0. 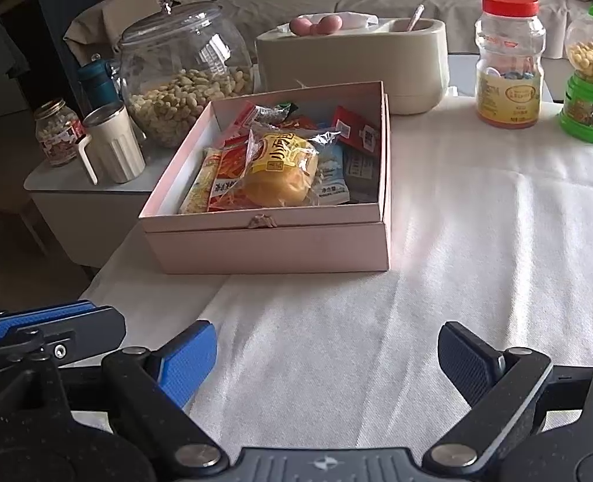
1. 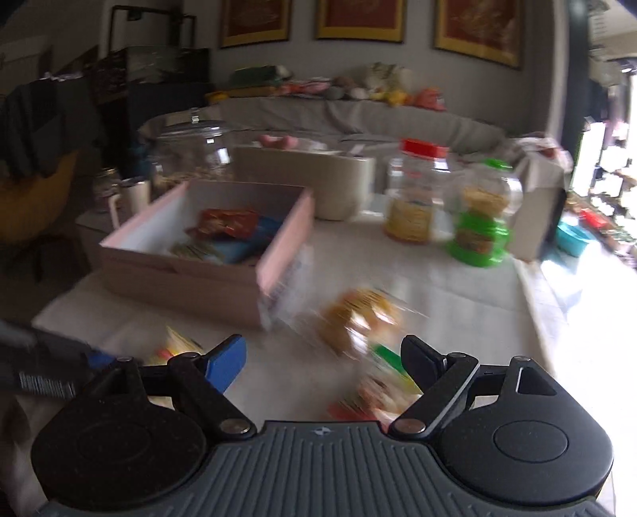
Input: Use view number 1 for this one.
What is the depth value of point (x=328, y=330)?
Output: Its depth is about 259 millimeters.
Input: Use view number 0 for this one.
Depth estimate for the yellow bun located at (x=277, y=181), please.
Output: Maybe 324 millimeters.
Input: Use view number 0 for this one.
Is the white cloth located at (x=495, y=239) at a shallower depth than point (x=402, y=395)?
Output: nope
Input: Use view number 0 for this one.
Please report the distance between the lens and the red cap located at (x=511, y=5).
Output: 360 millimeters or so.
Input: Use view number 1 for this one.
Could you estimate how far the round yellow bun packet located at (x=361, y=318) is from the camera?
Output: Around 240 millimeters.
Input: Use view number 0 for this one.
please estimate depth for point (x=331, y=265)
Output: Roughly 334 millimeters.
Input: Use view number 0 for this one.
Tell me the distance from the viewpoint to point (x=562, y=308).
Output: Somewhere near 265 millimeters.
